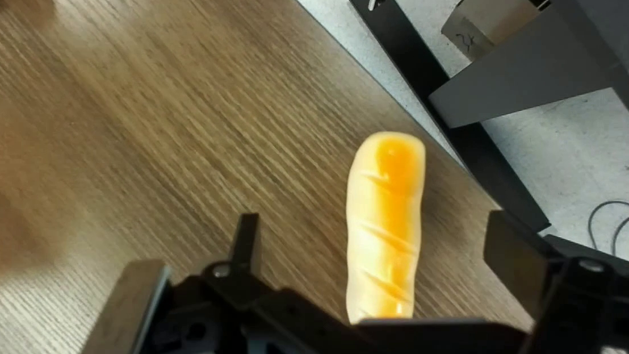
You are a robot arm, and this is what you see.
### Please tell me the depth of the spot at column 560, row 152 as seen from the camera. [centimeters] Leave out the unit.
90.6

### Not the pixel distance, the real one: how far is the spot at column 560, row 152 from the spot at column 236, row 44, in centimeters? Leave out the unit.
89.7

### Depth of the spot at column 131, row 345 from the viewer, in centimeters? Leave out the unit.
8.4

### Based on this photo, what's the distance between the spot at column 87, row 33 and the spot at column 6, row 28, in centimeters? Leave out the unit.
4.8

### Let me know whether the spot at column 236, row 44 is farther from the camera than 40 centimeters.
No

### Distance of the spot at column 449, row 52 relative to the spot at column 37, row 170, in centimeters? Leave out the unit.
85.2

### Which object, the spot at column 449, row 52 or the spot at column 37, row 170, has more distance to the camera?
spot at column 449, row 52

### Depth estimate for the spot at column 6, row 28, please. [centimeters] Leave out the unit.
22.5

